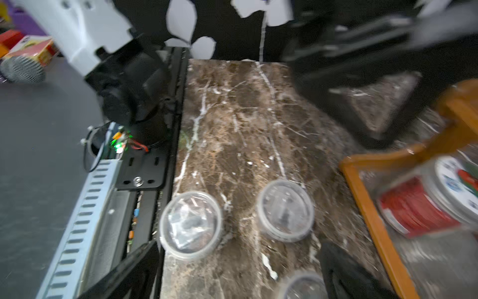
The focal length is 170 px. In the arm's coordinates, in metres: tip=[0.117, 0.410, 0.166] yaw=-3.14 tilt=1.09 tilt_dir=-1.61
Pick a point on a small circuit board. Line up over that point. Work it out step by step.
Small circuit board: pixel (118, 144)
Going straight down, the gripper lands at: (228, 269)
Offset right in the picture: about -0.200 m
Offset up in the picture: about 0.167 m
Picture right, in the arm's axes = (cos(yaw), sin(yaw)) = (cos(-3.14), sin(-3.14)) = (-1.000, -0.002)
Picture up, in the arm's axes = (-sin(yaw), cos(yaw)) = (0.002, -1.000)
Move = offset right * picture right + offset up * picture up = -0.200 * (-1.000, -0.002) + 0.167 * (0.002, -1.000) = (0.200, -0.167) m
Goal = tip + move = (0.117, 0.410) + (0.200, -0.167) = (0.317, 0.243) m
Length of the move = sqrt(0.200^2 + (-0.167)^2) = 0.261 m
Lined up already (within 0.02 m)? 0.261 >= 0.02, so no
